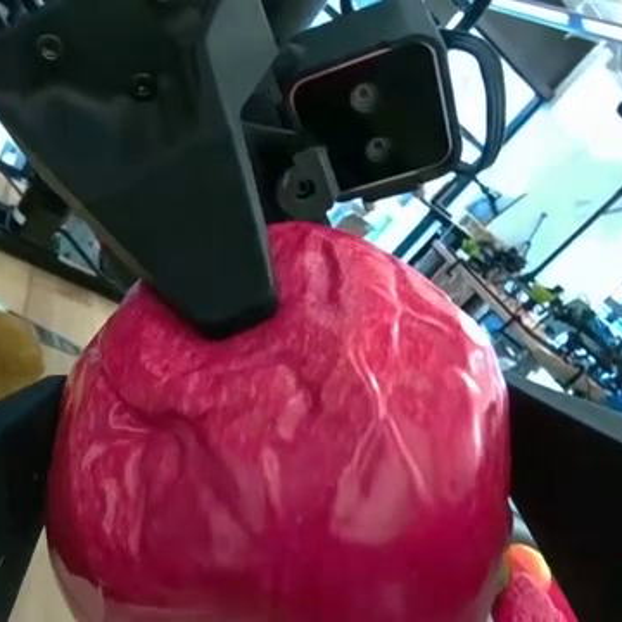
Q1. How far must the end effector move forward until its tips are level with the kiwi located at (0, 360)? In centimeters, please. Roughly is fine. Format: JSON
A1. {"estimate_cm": 30}

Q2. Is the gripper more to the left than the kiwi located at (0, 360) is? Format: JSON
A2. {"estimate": false}

